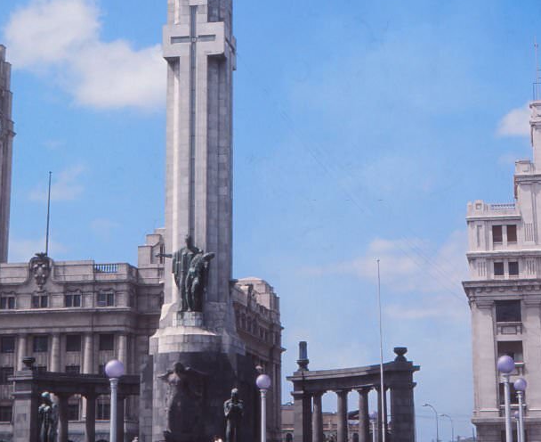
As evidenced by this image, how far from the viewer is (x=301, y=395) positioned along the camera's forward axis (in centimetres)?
7568

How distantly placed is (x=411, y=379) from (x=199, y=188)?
16741 mm

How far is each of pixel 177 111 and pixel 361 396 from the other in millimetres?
25837

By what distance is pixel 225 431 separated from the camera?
56721 mm

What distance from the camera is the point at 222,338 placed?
58.9 metres

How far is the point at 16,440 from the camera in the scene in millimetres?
62273

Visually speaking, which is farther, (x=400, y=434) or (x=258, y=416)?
(x=258, y=416)

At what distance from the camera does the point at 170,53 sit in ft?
210

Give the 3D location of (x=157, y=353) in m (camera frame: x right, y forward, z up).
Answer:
(-6.20, 58.75, -7.22)

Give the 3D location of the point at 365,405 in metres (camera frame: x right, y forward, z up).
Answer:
(6.84, 76.86, -13.22)

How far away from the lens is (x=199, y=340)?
57686mm

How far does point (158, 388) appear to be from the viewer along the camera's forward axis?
57.6m

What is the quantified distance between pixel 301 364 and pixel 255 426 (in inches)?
347

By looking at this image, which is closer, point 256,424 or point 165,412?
point 165,412

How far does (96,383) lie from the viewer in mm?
70834

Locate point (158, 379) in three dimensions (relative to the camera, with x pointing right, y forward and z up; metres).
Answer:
(-5.99, 57.67, -8.47)

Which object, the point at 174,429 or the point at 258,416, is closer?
the point at 174,429

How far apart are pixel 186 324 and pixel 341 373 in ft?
58.8

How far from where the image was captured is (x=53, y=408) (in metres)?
62.2

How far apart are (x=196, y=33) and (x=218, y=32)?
4.53 feet

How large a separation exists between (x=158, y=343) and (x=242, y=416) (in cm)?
683
